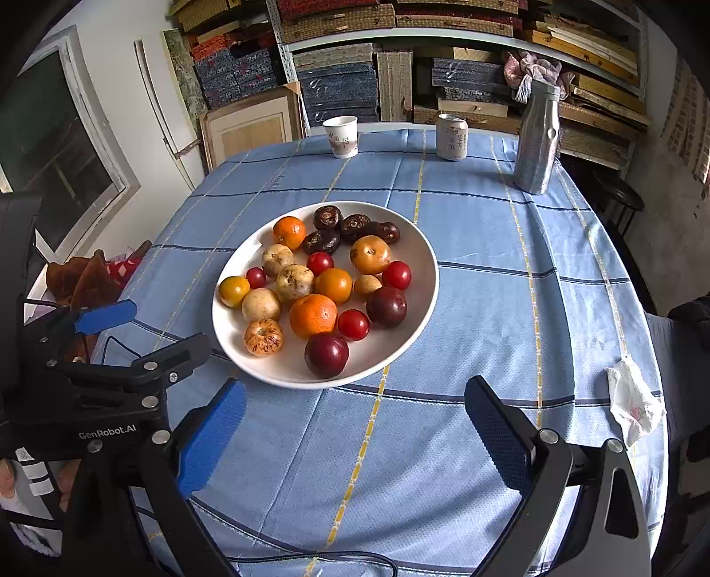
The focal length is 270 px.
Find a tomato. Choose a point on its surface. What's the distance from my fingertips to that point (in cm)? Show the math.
Where the fingertips would meet: at (359, 378), depth: about 12.9 cm
Tomato: at (353, 323), depth: about 25.4 cm
Ahead = object depth - fingertip depth = 25.4 - 12.9 = 12.5 cm
Right of the fingertips: about -0.4 cm
Down from the fingertips: about -1.7 cm
Distance = sqrt(ahead^2 + right^2 + down^2) = sqrt(12.5^2 + (-0.4)^2 + (-1.7)^2) = 12.6 cm
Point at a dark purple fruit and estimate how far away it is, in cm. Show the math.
Pixel: (329, 217)
Edges: (313, 218), (342, 216)
Apparent span = sqrt((342 - 313)^2 + (218 - 216)^2) = 29 px
Physical span: about 3.9 cm
Depth = focal length * physical span / apparent span = 270 * 3.9 / 29 = 36.3 cm
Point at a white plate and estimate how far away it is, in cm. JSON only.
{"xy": [284, 369], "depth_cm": 25.6}
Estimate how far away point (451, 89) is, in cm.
93.7
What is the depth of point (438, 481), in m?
0.187
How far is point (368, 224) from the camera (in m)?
0.329
